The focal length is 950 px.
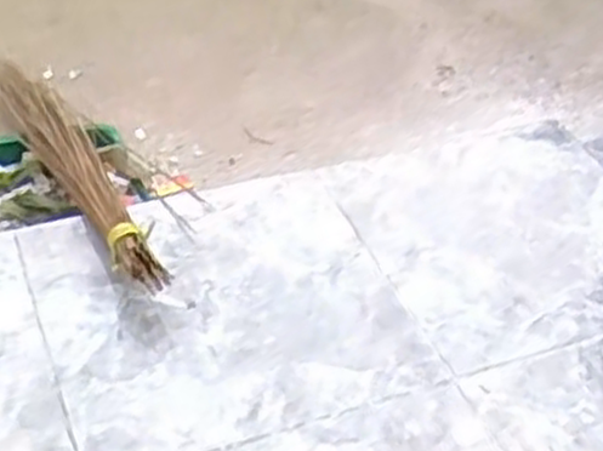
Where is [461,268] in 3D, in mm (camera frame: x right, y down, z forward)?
(197, 53, 1160)

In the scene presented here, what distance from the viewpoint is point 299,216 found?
3.984 ft

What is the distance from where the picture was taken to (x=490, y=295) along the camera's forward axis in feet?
3.69

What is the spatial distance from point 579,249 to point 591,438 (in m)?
0.29

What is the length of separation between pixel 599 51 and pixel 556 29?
0.457ft

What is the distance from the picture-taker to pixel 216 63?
1.69m

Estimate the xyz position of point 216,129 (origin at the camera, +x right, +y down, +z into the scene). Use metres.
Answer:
(-0.139, -0.157, 1.551)

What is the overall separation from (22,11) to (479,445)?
1254 millimetres

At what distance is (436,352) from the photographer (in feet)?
3.45

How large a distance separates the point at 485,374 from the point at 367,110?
685 millimetres

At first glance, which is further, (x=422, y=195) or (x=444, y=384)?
(x=422, y=195)

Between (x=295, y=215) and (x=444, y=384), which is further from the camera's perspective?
(x=295, y=215)

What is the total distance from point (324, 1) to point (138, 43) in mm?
433

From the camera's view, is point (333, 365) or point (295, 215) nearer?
point (333, 365)

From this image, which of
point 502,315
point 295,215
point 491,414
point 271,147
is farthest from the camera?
point 271,147

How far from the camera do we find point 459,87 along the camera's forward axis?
5.438 ft

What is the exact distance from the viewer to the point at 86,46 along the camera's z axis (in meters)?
1.70

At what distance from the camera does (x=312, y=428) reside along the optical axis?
0.96m

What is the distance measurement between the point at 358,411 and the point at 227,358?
156mm

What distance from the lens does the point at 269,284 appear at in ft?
3.67

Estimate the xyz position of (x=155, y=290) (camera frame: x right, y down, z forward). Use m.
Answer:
(-0.162, 0.072, 1.052)

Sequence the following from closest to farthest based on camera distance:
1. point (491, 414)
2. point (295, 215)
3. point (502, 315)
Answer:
point (491, 414) < point (502, 315) < point (295, 215)

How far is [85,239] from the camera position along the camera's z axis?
3.780 ft
